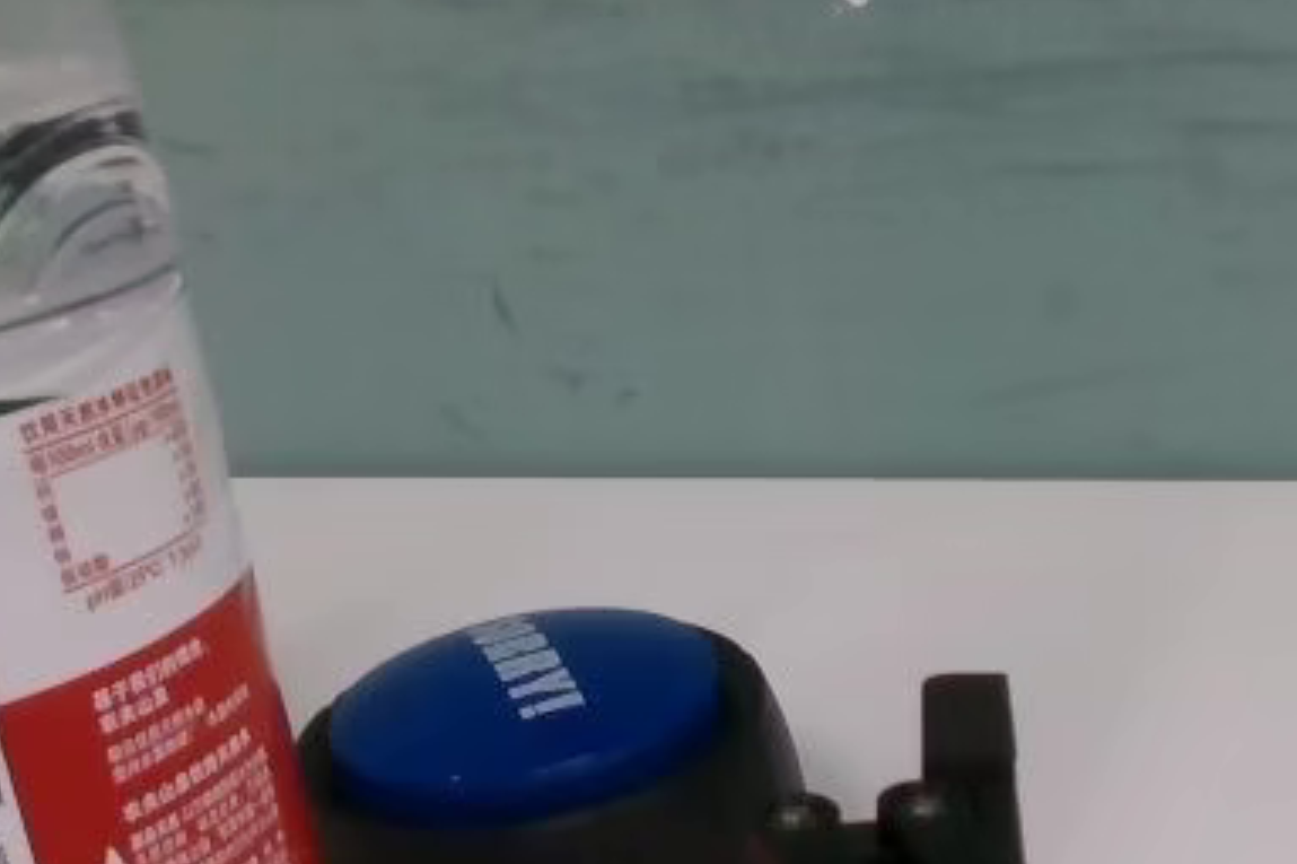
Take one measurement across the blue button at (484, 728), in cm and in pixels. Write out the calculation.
Actual size ~ 6.2 cm
Edge pixels: (337, 765), (715, 671)
Apparent size = sqrt((715 - 337)**2 + (765 - 671)**2) = 390 px
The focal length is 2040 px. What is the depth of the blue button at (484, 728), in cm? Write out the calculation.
Distance = focal length * actual size / apparent size = 2040 * 6.2 / 390 = 32.4 cm
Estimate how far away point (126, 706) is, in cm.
22.8
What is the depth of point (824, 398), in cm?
52.3
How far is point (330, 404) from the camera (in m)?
0.56
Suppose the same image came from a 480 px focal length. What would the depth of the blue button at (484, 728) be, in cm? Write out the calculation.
Distance = focal length * actual size / apparent size = 480 * 6.2 / 390 = 7.6 cm
